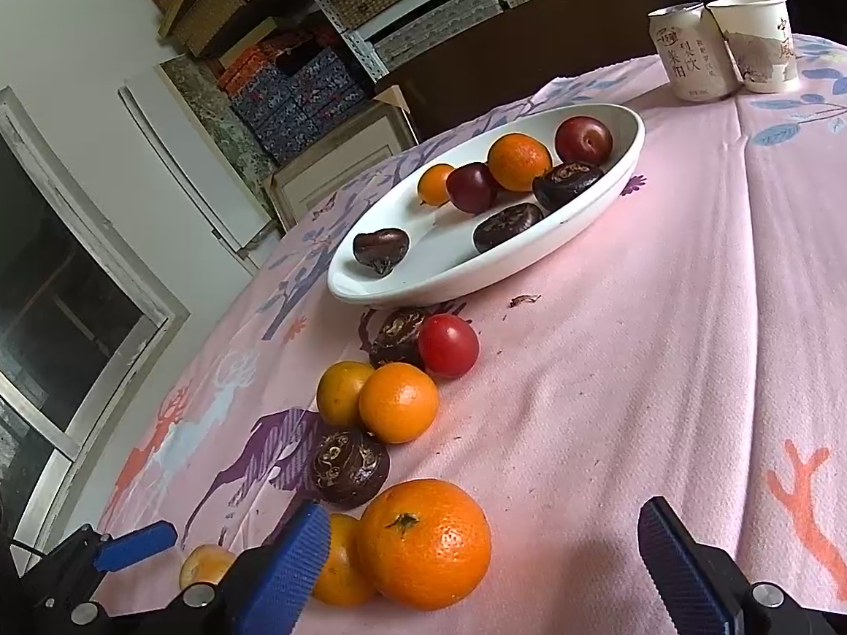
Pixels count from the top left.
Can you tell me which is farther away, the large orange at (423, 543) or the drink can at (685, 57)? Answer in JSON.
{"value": "drink can"}
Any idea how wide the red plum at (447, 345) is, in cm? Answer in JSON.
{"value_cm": 2.9}
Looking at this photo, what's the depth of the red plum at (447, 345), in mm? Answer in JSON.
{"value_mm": 207}
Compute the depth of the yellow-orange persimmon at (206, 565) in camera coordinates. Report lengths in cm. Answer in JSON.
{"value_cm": 17.7}
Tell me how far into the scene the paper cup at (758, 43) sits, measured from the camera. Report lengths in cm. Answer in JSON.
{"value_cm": 22.8}
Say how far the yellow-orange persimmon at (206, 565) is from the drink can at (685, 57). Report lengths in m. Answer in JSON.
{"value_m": 0.486}
